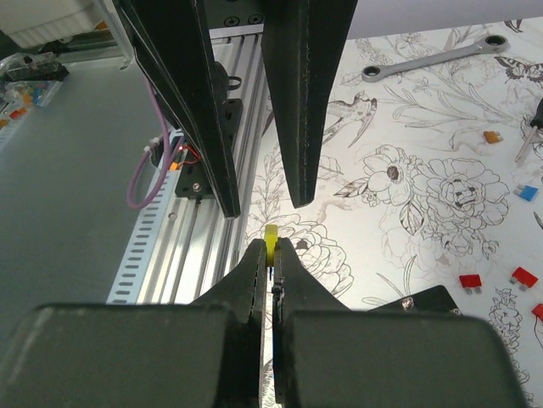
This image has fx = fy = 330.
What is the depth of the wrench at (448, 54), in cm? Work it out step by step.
Real span ≈ 23.8 cm
Opposite edges: (362, 75), (506, 41)
Apparent span = √((506 − 362)² + (75 − 41)²) = 148 px
Distance = focal length × real span ÷ apparent span = 330 × 23.8 ÷ 148 = 53.1 cm
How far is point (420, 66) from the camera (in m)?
0.542
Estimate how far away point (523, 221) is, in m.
0.364
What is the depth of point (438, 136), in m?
0.454
